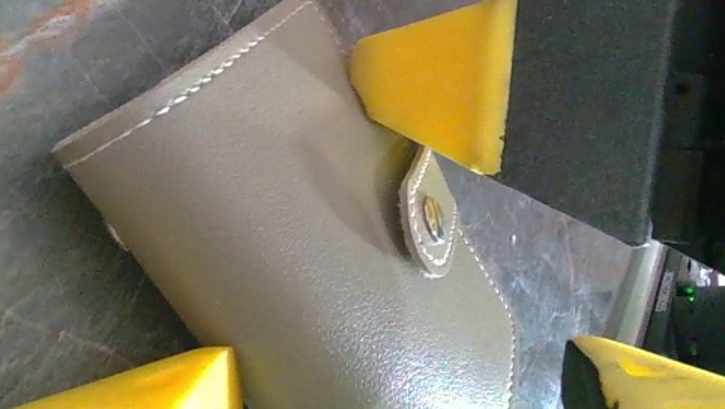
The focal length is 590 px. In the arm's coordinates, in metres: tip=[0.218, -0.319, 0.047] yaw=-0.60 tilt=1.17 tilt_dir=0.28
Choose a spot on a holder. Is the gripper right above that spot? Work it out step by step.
Holder: pixel (302, 286)
Going straight down, the gripper lands at: (345, 370)
Error right in the picture ≈ -0.010 m
Error up in the picture ≈ 0.013 m
Picture right, in the arm's axes = (cos(yaw), sin(yaw)) = (cos(-0.60), sin(-0.60)) = (0.825, -0.565)
Picture up, in the arm's axes = (-sin(yaw), cos(yaw)) = (0.565, 0.825)
Move = error right * picture right + error up * picture up = -0.010 * (0.825, -0.565) + 0.013 * (0.565, 0.825) = (-0.001, 0.016) m
Goal = tip + move = (0.218, -0.319) + (-0.001, 0.016) = (0.217, -0.303) m
Length of the move = sqrt((-0.001)^2 + 0.016^2) = 0.016 m
Lined up (within 0.02 m)? 0.016 < 0.02, so yes
